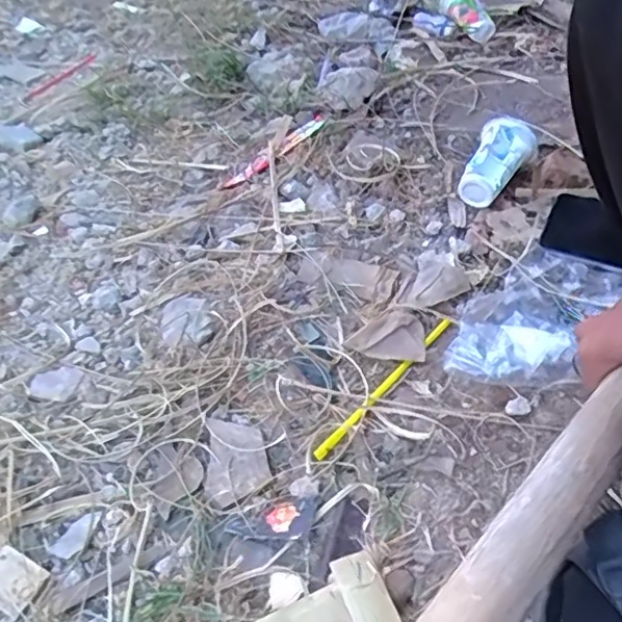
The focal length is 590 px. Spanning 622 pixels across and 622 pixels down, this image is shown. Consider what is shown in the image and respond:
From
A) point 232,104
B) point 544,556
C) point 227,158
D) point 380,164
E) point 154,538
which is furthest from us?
point 232,104

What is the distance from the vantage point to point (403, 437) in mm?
487

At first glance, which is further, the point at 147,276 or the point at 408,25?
the point at 408,25

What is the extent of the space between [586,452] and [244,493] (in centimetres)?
24.6

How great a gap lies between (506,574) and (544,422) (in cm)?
20.2

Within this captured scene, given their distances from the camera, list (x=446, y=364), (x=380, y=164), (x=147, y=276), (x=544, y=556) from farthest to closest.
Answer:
(x=380, y=164) → (x=147, y=276) → (x=446, y=364) → (x=544, y=556)

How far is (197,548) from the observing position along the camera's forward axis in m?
0.42

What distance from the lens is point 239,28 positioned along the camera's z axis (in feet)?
3.89

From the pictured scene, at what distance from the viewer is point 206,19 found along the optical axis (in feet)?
4.15

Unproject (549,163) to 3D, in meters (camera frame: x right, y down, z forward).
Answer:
(0.275, -0.169, 0.677)

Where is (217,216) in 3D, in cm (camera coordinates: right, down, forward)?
(-11.4, -11.5, 71.9)

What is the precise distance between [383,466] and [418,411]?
0.06 meters

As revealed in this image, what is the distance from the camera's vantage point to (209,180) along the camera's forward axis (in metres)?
0.78

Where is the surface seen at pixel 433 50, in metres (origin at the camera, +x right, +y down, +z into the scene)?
(0.208, -0.443, 0.999)

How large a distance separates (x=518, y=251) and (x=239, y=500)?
38.5cm

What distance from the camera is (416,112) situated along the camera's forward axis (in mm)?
843

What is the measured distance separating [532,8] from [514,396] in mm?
834

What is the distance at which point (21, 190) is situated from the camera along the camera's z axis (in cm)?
83.7

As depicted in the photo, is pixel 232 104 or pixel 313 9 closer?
pixel 232 104

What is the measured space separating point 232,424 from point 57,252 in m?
0.35

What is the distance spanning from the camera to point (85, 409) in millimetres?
522

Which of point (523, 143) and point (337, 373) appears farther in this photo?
point (523, 143)

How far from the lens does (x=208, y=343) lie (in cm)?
57.4
